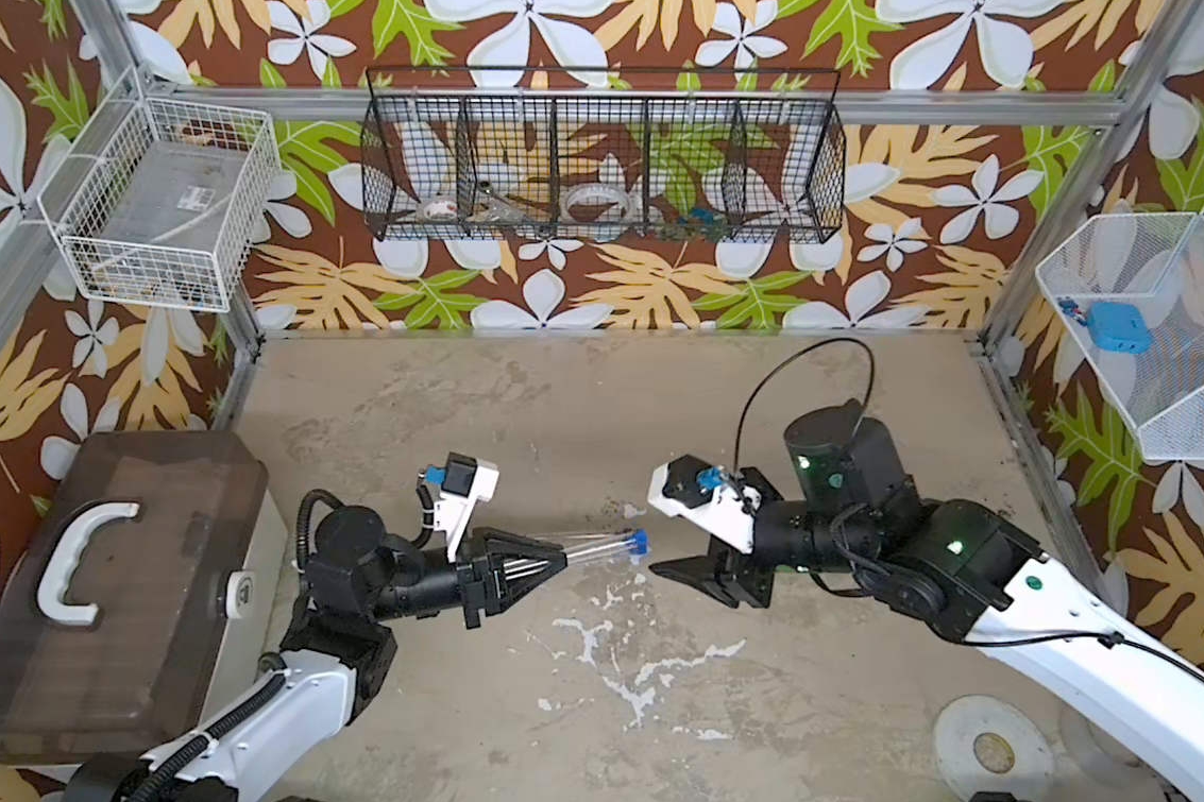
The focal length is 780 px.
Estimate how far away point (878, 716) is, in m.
0.863
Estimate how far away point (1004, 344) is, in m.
1.247
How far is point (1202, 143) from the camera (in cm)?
85.1
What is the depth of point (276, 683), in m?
0.556
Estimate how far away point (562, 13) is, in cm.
87.4
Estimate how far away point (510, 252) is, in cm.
115.0
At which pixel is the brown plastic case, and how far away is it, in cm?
(106, 612), 72.2 cm
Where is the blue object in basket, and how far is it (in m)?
(1115, 326), 0.871 m
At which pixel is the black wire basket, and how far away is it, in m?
(464, 155), 0.988 m
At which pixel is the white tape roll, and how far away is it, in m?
(980, 744), 0.838 m
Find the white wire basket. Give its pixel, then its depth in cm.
(162, 203), 87.2 cm
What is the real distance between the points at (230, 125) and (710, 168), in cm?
59.5
